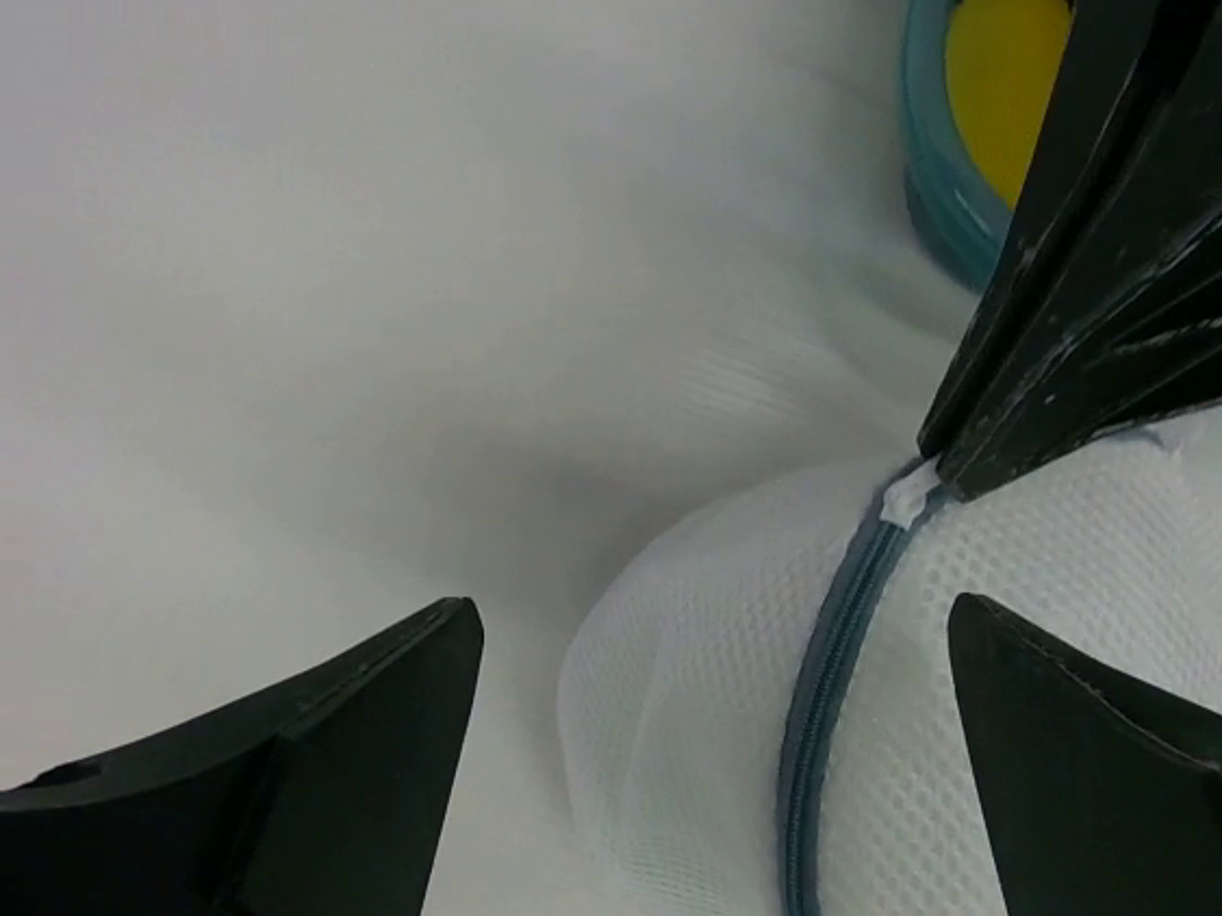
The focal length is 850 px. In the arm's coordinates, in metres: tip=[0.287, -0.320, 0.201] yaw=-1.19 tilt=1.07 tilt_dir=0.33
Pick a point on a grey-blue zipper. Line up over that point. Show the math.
Grey-blue zipper: pixel (908, 498)
Where the gripper would land: (695, 637)
Offset right in the picture: about 0.040 m
Offset up in the picture: about 0.025 m
Picture right, in the arm's axes = (cos(yaw), sin(yaw)) = (cos(-1.19), sin(-1.19)) = (0.372, -0.928)
Picture up, in the arm's axes = (-sin(yaw), cos(yaw)) = (0.928, 0.372)
Move = offset right * picture right + offset up * picture up = 0.040 * (0.372, -0.928) + 0.025 * (0.928, 0.372) = (0.038, -0.028) m
Goal = tip + move = (0.287, -0.320) + (0.038, -0.028) = (0.325, -0.348) m
Distance to move = sqrt(0.038^2 + (-0.028)^2) = 0.047 m
Lined up before moving (within 0.02 m)? 0.047 >= 0.02, so no
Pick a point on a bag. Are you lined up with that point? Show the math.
Bag: pixel (765, 739)
Where the gripper would land: (695, 637)
Offset right in the picture: about 0.015 m
Offset up in the picture: about -0.022 m
Picture right, in the arm's axes = (cos(yaw), sin(yaw)) = (cos(-1.19), sin(-1.19)) = (0.372, -0.928)
Picture up, in the arm's axes = (-sin(yaw), cos(yaw)) = (0.928, 0.372)
Move = offset right * picture right + offset up * picture up = 0.015 * (0.372, -0.928) + (-0.022) * (0.928, 0.372) = (-0.015, -0.022) m
Goal = tip + move = (0.287, -0.320) + (-0.015, -0.022) = (0.272, -0.342) m
Distance to move = sqrt((-0.015)^2 + (-0.022)^2) = 0.027 m
Lined up (within 0.02 m)? 0.027 >= 0.02, so no
